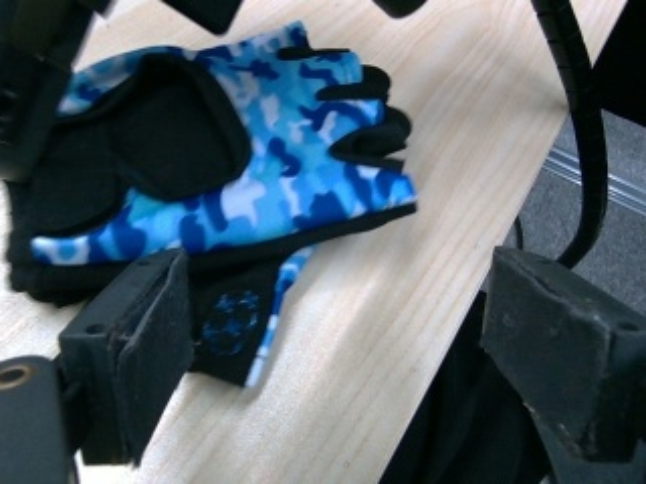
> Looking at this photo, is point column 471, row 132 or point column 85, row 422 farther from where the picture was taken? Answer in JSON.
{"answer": "point column 471, row 132"}
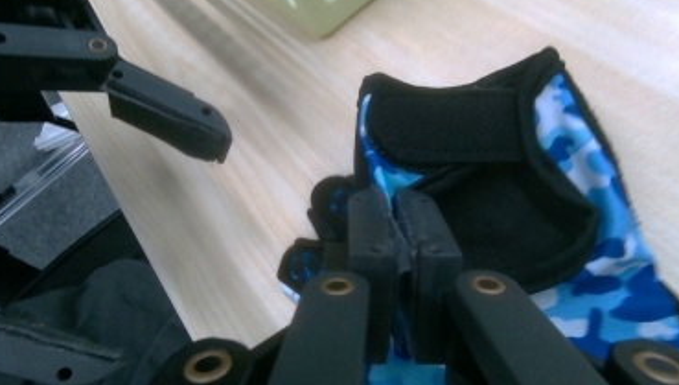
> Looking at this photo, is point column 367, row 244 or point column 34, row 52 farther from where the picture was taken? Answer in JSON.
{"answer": "point column 34, row 52"}
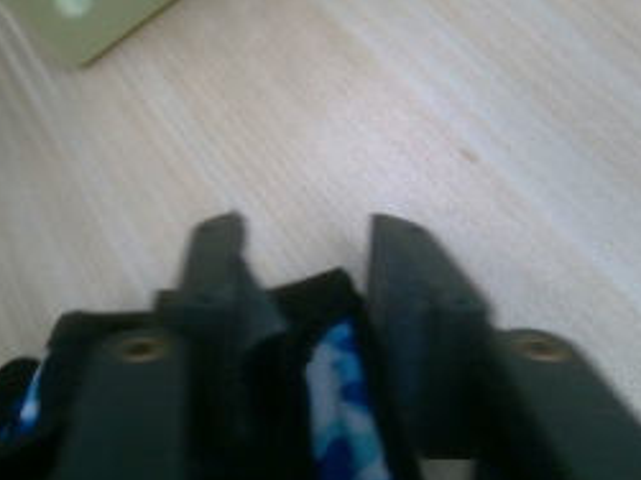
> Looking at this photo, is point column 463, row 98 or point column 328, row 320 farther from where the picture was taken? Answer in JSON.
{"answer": "point column 463, row 98"}
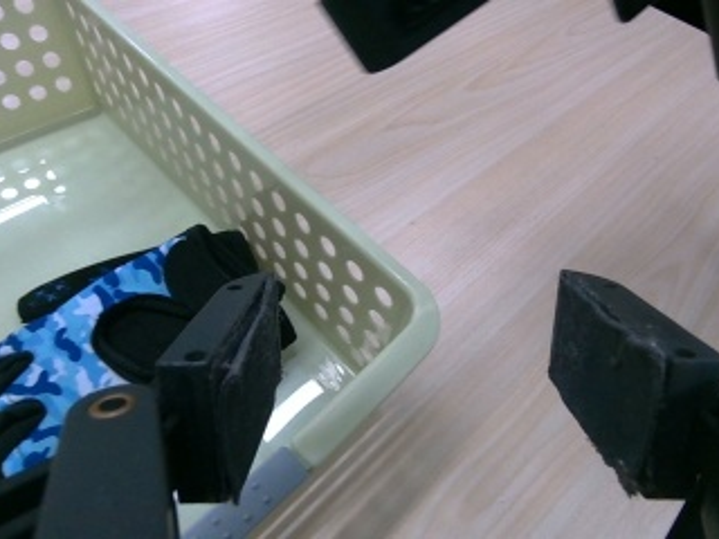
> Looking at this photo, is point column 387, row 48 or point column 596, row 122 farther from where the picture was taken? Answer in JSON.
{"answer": "point column 596, row 122"}
